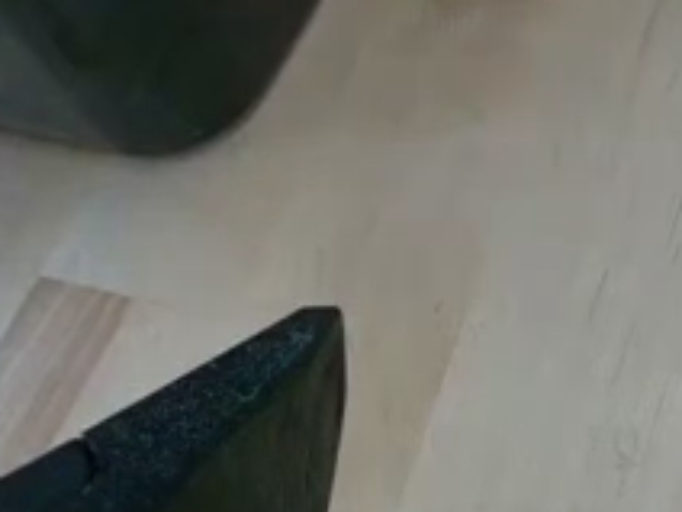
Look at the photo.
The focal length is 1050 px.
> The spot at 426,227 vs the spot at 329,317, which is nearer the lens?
spot at 329,317
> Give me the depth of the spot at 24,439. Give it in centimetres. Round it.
20
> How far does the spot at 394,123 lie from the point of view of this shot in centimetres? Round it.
21
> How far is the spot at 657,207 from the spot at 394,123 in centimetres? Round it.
6
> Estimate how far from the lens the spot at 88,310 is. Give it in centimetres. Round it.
21
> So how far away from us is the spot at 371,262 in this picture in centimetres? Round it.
20
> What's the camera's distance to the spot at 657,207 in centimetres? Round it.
19
